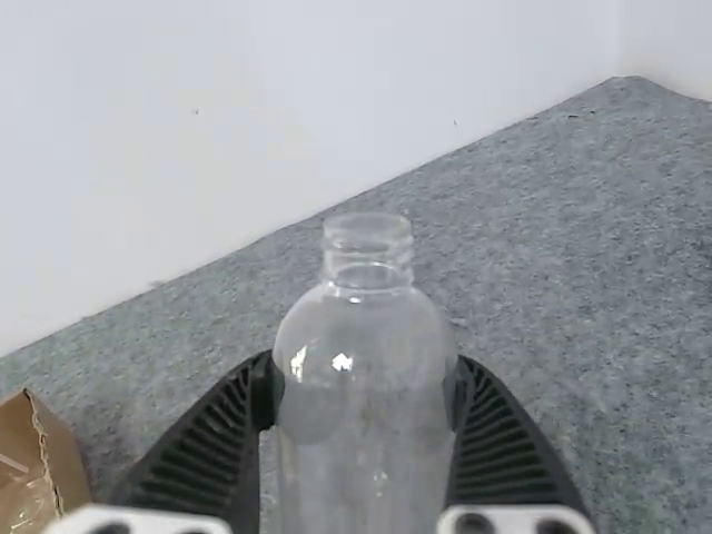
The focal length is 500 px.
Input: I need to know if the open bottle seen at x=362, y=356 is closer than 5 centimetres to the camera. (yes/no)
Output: no
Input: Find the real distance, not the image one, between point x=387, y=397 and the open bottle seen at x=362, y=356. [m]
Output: 0.011 metres
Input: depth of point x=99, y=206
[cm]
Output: 43.0 centimetres
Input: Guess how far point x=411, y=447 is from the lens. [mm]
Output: 121 millimetres
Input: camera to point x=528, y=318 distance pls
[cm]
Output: 31.8 centimetres
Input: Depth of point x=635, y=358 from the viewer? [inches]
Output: 10.8 inches
